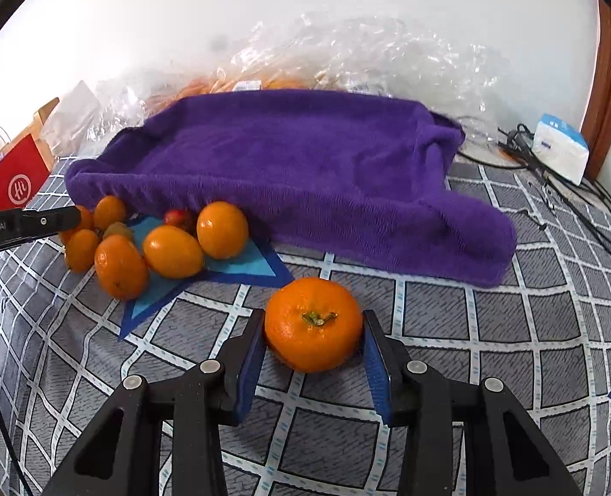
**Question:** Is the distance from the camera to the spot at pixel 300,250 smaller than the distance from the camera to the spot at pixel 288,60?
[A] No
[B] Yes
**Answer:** B

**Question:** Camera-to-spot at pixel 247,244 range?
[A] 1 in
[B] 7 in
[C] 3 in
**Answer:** B

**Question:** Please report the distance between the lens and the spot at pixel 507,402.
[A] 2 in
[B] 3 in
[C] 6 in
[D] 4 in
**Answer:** A

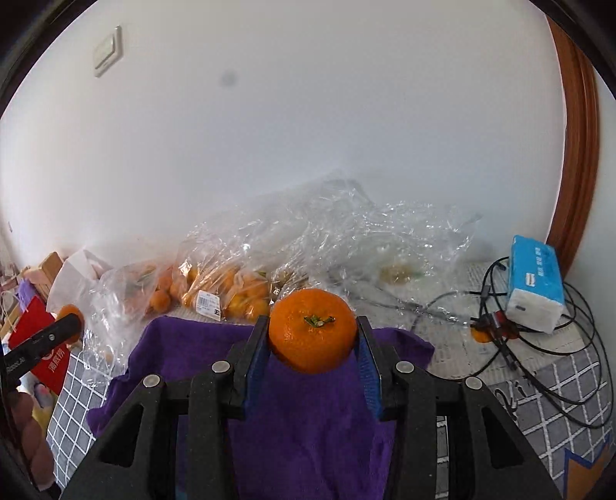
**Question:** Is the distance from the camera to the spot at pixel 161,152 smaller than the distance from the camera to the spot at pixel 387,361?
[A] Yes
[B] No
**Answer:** B

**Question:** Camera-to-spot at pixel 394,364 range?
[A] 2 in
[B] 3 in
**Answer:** B

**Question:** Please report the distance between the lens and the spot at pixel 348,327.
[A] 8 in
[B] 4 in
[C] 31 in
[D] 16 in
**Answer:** B

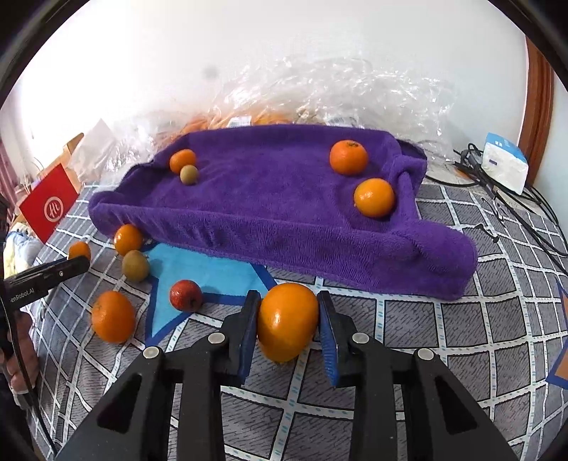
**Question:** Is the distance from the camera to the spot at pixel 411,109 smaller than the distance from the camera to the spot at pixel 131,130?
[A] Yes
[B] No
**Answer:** A

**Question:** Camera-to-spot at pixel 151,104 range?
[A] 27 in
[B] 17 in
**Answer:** B

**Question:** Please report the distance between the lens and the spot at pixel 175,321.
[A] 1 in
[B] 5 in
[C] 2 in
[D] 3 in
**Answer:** B

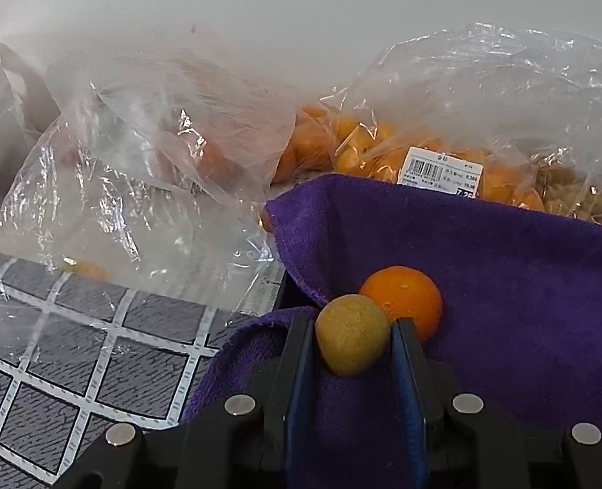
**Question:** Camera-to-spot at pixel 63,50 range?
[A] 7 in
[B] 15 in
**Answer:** B

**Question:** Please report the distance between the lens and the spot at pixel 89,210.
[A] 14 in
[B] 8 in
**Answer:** B

